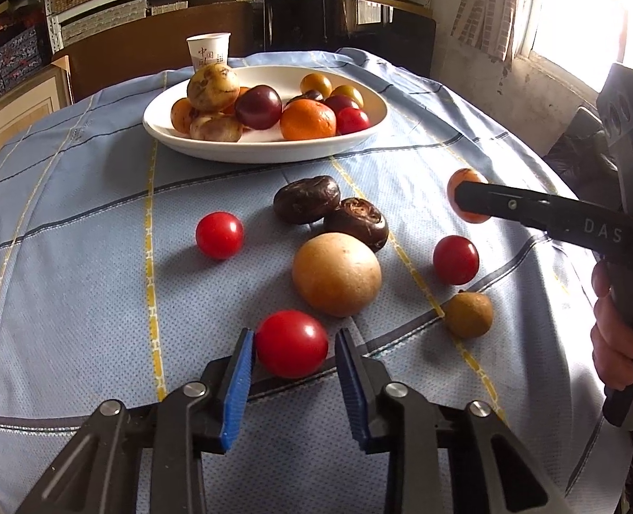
range to the surface at (x=474, y=121) - 36.2 cm.
deeper object, the surface at (x=409, y=257) vs the surface at (x=448, y=77) - The surface at (x=448, y=77).
the surface at (x=134, y=191) distance to camera - 19.4 cm.
farther from viewpoint the surface at (x=316, y=378) vs the surface at (x=310, y=314) - The surface at (x=310, y=314).
